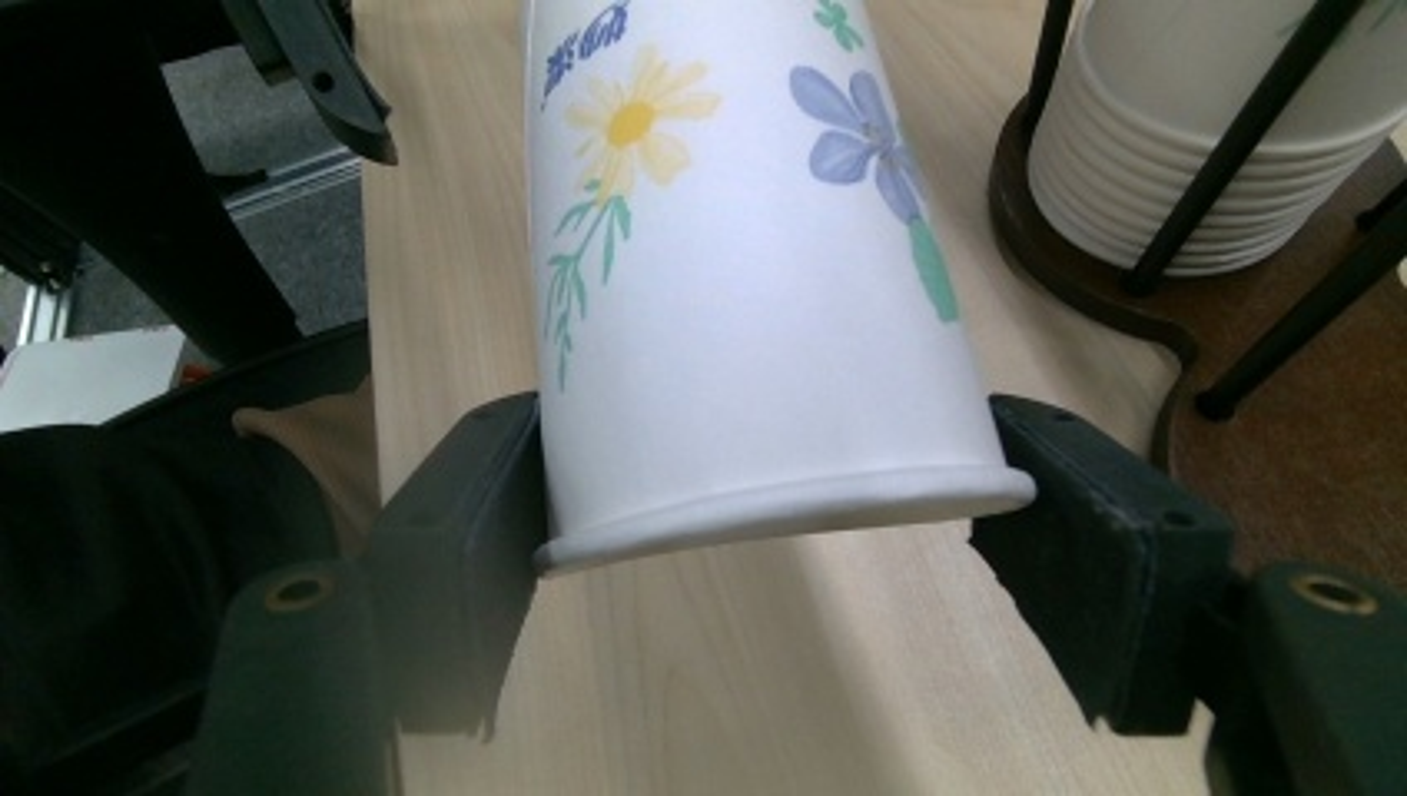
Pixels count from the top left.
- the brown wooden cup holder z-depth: 165 mm.
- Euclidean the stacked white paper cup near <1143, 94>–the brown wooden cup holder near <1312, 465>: 94 mm.
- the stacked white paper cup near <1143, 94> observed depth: 159 mm.
